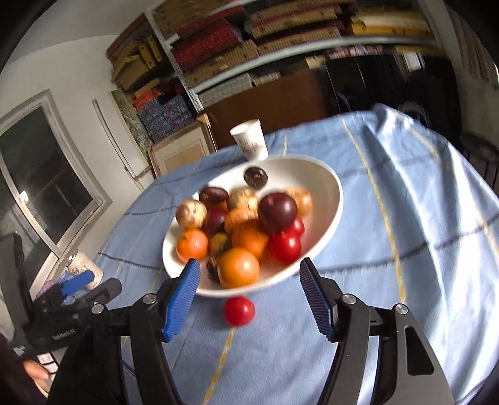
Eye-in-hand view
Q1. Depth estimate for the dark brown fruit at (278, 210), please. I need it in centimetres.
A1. Close to 16.6 cm.

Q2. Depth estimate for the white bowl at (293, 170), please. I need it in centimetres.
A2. Close to 29.8 cm.

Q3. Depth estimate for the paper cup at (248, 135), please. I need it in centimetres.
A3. Close to 39.9 cm.

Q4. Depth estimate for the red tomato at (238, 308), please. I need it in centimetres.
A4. Close to 15.4 cm.

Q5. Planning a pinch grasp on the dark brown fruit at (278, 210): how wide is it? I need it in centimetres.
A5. That'd be about 3.7 cm.

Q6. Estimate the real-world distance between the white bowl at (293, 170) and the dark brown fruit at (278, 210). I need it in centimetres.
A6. Somewhere around 15.4 cm.

